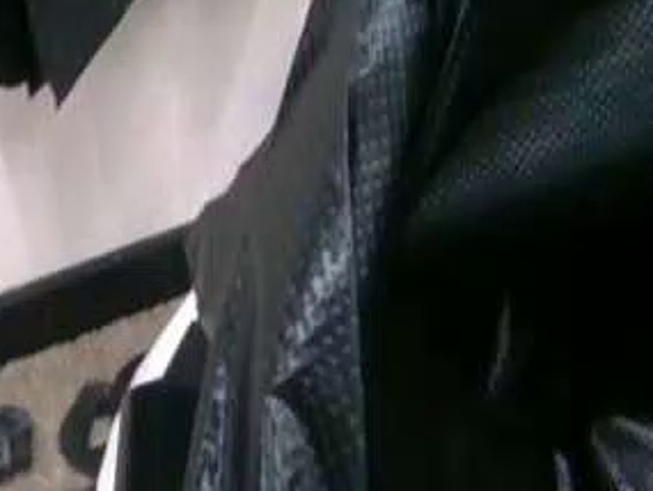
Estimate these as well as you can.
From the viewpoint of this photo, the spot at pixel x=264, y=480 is 9 centimeters away.
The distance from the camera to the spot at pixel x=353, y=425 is 9 centimeters.
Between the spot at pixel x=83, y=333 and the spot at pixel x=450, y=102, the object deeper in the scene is the spot at pixel x=83, y=333.
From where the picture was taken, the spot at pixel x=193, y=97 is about 54 centimeters away.
